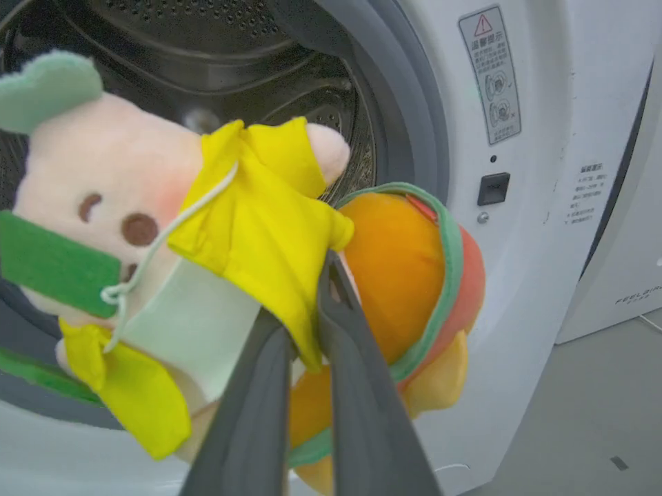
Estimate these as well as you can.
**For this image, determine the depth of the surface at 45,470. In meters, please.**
I'd say 0.245 meters.

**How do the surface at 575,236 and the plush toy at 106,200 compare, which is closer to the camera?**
The plush toy at 106,200 is nearer.

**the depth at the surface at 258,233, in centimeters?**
Estimated at 8.1 centimeters.

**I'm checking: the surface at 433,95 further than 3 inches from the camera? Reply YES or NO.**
YES

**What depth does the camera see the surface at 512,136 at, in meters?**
0.226 meters, roughly.

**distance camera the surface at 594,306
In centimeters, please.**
Its depth is about 65.9 centimeters.

